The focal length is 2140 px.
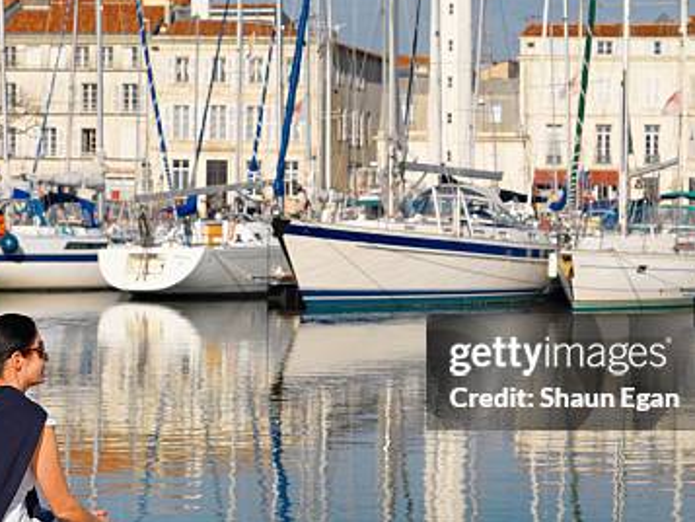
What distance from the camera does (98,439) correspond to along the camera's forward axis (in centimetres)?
1908

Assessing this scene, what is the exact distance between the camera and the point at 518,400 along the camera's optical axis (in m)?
23.6

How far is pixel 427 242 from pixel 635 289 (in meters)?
3.89

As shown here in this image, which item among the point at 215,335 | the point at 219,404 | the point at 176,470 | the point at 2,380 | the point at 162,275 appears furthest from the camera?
the point at 162,275

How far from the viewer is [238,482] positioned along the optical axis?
53.9 feet

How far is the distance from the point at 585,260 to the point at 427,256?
2.99 m

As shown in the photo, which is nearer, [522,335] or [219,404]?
[219,404]

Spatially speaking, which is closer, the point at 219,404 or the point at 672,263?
the point at 219,404

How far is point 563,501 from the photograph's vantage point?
1551 centimetres

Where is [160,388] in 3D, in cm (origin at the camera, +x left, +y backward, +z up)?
(212, -2428, -145)

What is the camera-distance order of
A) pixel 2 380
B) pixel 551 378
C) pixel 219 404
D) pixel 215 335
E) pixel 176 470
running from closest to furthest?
1. pixel 2 380
2. pixel 176 470
3. pixel 219 404
4. pixel 551 378
5. pixel 215 335

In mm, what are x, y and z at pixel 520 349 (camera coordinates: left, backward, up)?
(-2620, -32377, -1339)

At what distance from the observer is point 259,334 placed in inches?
1334

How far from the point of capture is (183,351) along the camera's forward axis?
98.6 ft

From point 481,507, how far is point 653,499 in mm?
1310

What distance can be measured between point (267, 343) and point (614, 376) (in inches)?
230

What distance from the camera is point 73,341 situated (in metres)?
31.3

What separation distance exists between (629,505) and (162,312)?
24414 millimetres

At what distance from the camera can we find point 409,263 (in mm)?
39119

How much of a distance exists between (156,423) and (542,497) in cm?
581

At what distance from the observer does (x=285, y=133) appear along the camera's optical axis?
125 ft

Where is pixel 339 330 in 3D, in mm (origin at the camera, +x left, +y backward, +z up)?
(127, -34838, -1126)
